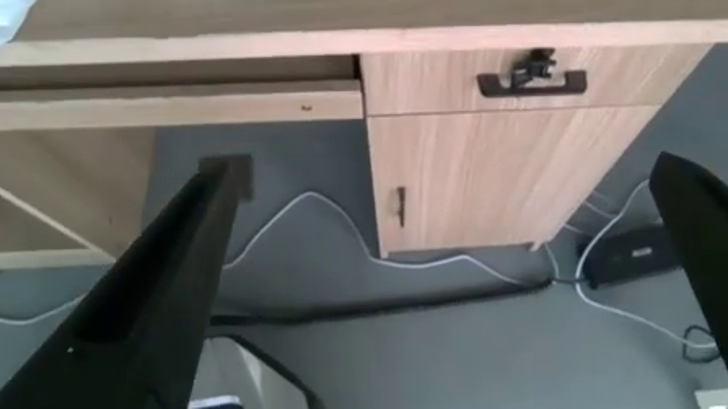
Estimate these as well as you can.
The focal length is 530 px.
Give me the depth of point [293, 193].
1.158m
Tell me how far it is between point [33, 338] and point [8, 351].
0.046m
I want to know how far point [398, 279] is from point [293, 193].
0.297m
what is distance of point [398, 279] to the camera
1.066m
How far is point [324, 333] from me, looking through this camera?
1.043m
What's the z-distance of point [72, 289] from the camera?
1.083m
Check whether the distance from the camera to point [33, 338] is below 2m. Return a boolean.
true
